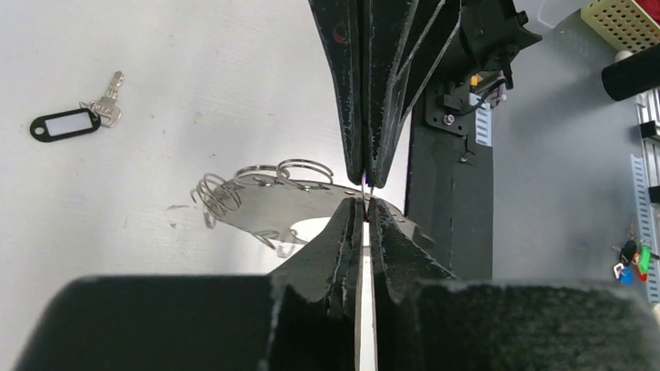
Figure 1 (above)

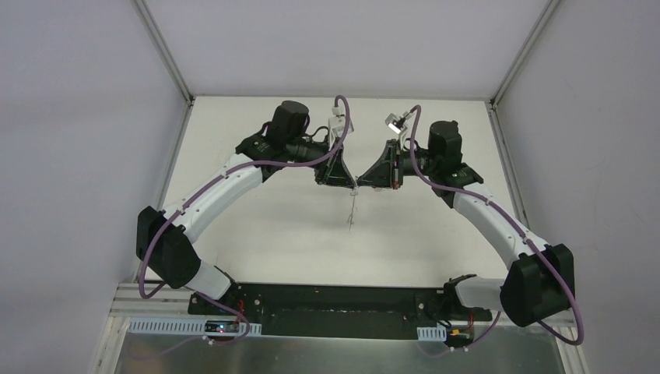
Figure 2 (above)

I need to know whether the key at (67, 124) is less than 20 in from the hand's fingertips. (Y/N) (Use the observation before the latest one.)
Y

